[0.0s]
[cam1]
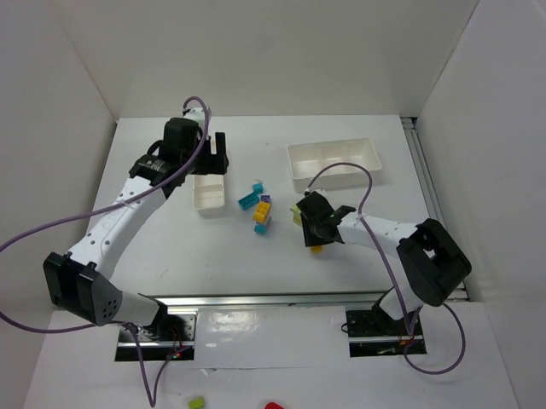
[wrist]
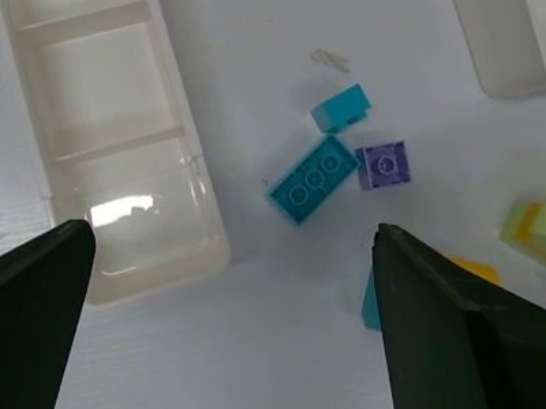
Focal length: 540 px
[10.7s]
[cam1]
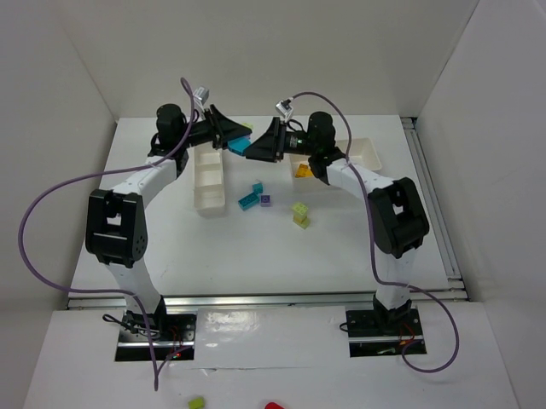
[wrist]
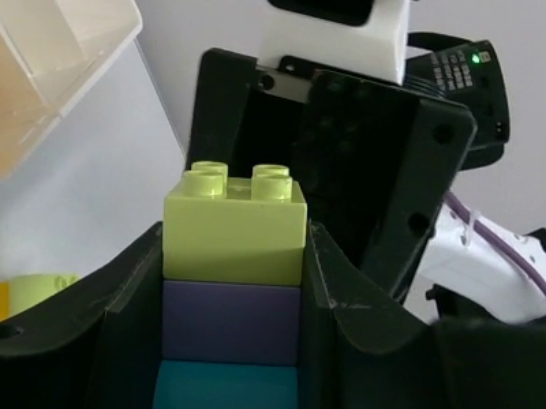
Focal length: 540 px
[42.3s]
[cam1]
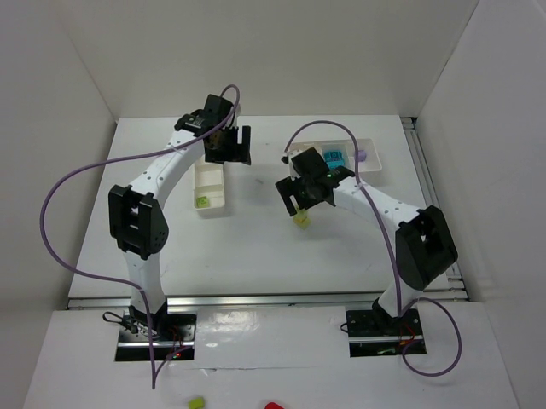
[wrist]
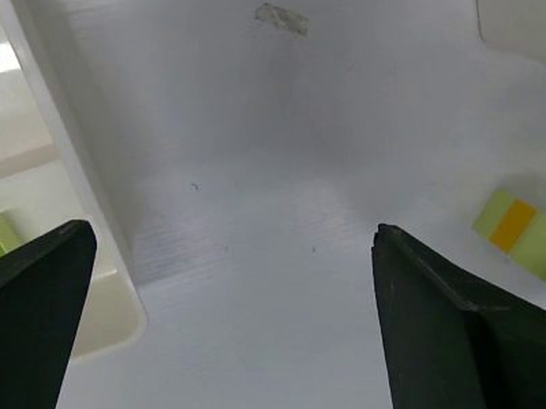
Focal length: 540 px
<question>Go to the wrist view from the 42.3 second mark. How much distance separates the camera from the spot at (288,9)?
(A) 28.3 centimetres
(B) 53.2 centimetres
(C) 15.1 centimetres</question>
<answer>A</answer>
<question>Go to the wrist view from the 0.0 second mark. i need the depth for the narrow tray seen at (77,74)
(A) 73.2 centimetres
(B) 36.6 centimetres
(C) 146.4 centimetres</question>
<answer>B</answer>
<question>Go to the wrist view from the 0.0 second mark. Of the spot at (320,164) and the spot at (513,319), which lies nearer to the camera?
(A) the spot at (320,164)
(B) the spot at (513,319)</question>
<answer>B</answer>
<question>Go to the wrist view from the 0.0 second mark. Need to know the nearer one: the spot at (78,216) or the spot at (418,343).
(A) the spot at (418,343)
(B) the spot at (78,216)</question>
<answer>A</answer>
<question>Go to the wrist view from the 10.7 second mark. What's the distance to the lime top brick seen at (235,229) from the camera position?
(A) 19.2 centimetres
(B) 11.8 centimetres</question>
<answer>B</answer>
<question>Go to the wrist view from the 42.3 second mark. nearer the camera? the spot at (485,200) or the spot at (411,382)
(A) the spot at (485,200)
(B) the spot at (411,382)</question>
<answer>B</answer>
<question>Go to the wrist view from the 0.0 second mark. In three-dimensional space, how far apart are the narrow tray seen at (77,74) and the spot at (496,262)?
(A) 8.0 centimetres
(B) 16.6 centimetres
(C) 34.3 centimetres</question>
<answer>C</answer>
